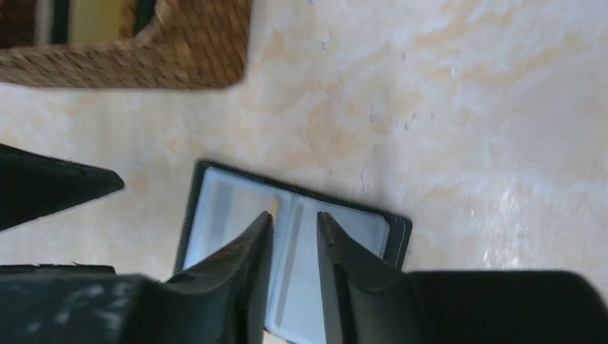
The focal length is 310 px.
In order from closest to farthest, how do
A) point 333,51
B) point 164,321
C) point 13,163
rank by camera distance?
point 164,321 < point 13,163 < point 333,51

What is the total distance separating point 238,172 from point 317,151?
6.0 centimetres

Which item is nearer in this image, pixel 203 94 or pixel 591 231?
pixel 591 231

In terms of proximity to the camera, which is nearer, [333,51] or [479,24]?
[479,24]

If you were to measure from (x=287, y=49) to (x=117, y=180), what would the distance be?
13.9cm

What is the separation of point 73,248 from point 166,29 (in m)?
0.24

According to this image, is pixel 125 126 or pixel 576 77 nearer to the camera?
pixel 576 77

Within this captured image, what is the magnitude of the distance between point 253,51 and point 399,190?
0.460ft

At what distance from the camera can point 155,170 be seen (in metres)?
0.25

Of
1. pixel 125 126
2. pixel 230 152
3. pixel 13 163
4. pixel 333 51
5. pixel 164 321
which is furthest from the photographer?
pixel 125 126

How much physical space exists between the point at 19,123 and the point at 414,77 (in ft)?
1.27

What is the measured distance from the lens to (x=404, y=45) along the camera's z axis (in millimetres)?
187

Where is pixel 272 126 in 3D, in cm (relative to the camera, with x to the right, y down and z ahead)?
(-2.2, -3.3, 21.7)

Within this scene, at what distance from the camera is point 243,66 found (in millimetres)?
222

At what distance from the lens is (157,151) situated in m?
0.25

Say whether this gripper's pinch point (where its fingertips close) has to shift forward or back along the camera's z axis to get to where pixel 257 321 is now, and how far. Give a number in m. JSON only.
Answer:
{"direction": "back", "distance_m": 0.055}

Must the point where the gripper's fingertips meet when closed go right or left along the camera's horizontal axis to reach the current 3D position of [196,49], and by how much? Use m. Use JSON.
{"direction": "left", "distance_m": 0.058}

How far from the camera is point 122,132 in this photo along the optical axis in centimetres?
26.7

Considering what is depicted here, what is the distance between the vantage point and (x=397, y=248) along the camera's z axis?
7.19 inches

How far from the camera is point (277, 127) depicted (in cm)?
21.6

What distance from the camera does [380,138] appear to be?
0.628 feet

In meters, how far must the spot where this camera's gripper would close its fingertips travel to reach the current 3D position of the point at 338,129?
0.08

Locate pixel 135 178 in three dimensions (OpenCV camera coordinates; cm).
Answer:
(-14.3, 0.4, 26.1)

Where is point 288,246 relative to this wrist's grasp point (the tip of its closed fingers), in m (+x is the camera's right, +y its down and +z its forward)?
(-0.007, 0.028, 0.058)

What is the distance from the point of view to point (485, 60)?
17.2 cm

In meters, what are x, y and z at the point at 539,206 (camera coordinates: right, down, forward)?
(0.125, 0.017, 0.162)

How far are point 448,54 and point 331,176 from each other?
0.10m
